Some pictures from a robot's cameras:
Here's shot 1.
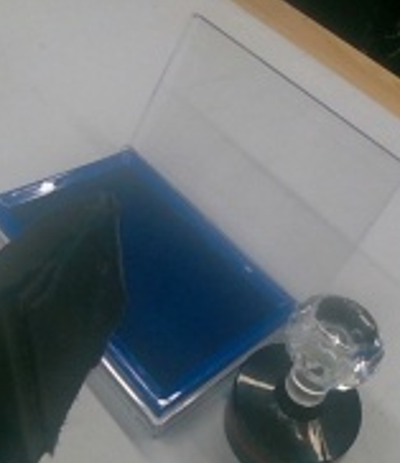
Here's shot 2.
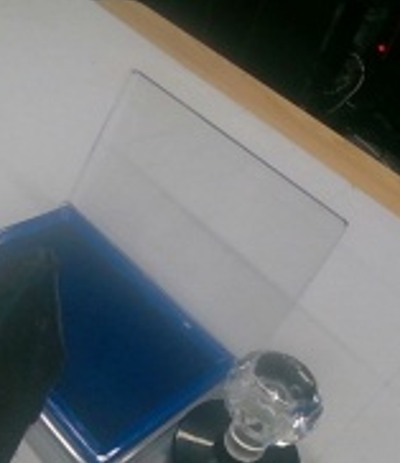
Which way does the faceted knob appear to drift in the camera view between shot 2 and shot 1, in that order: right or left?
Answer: right
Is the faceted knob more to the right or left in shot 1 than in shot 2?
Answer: right
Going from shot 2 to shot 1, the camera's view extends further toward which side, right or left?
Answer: left
